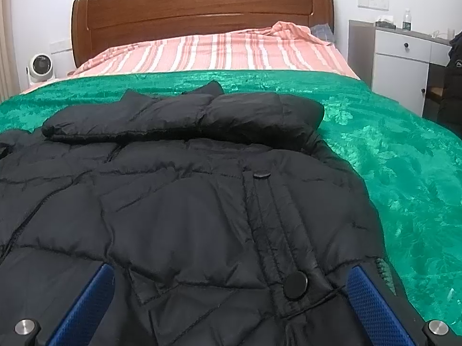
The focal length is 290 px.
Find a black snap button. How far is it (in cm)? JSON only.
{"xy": [295, 285], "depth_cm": 15.5}
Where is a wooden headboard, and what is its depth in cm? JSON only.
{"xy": [202, 4], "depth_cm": 170.0}
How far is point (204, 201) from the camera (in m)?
0.221
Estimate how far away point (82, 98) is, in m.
0.744
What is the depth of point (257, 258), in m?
0.182
